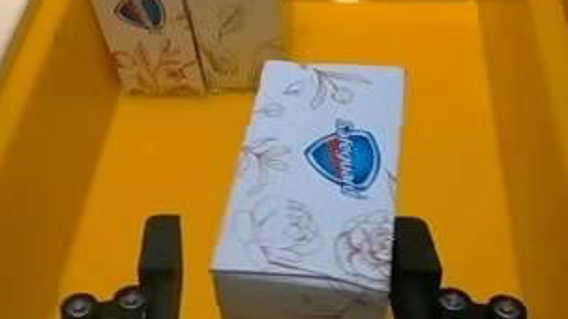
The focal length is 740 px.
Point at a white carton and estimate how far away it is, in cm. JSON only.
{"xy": [302, 259], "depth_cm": 14.8}
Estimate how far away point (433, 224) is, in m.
0.266
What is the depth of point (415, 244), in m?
0.156
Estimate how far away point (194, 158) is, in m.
0.296
